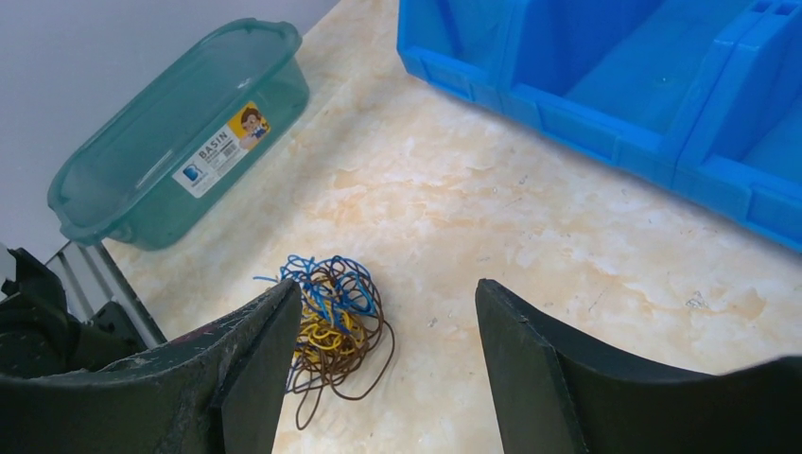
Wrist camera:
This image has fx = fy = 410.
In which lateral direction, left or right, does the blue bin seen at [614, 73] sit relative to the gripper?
Hmm, right.
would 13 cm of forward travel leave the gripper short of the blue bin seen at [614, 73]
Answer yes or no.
yes
